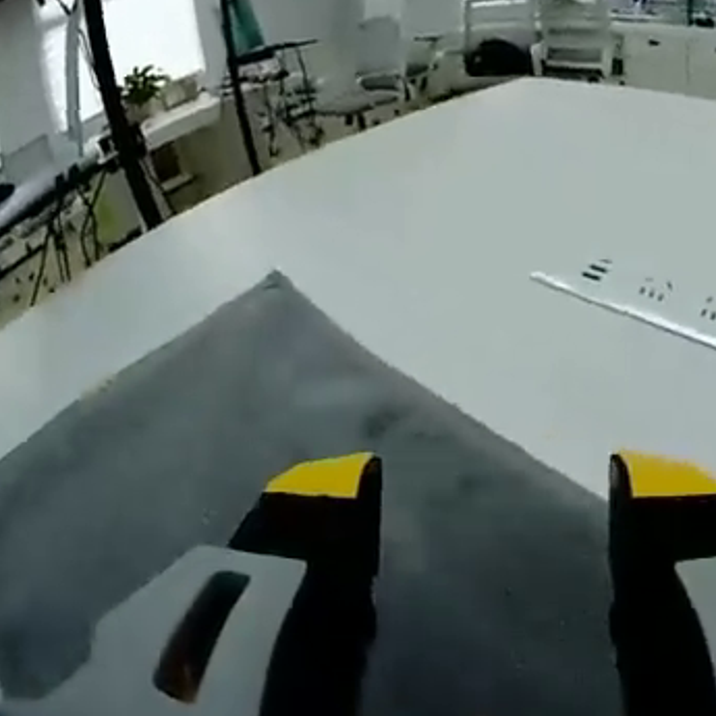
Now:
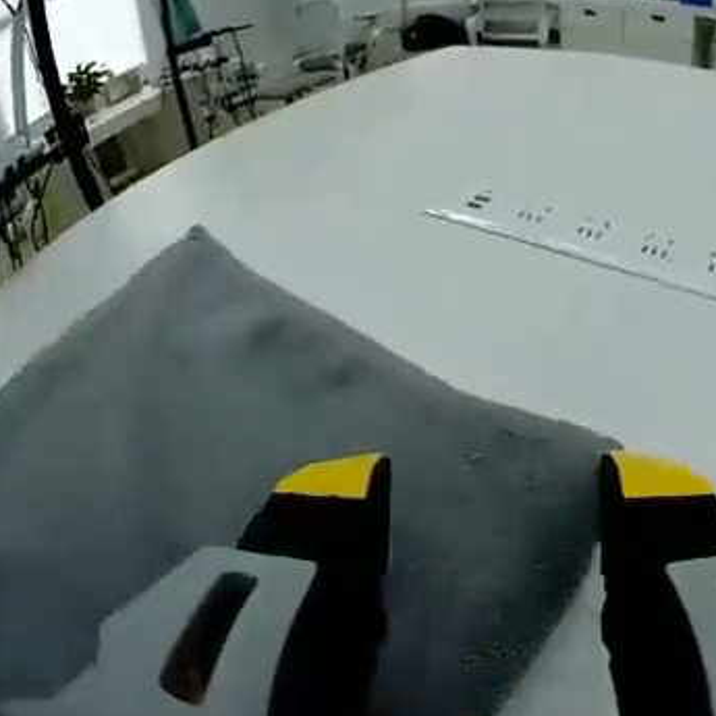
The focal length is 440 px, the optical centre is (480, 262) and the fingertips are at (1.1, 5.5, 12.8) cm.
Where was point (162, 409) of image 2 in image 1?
[224, 466]
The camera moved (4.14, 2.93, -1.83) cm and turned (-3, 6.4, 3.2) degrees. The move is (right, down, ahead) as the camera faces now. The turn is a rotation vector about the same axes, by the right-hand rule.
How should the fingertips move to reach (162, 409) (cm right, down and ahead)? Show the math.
In image 1: (224, 466)
Lens distortion: too large to triangulate
Estimated depth ≈ 17.3 cm
Right of the camera ≈ -16.4 cm
Down from the camera ≈ 7.6 cm
Offset = (right, down, depth) − fingertips = (-16.4, 7.6, 17.3) − (1.1, 5.5, 12.8) = (-17.5, 2.1, 4.5) cm
Between the fingers? no
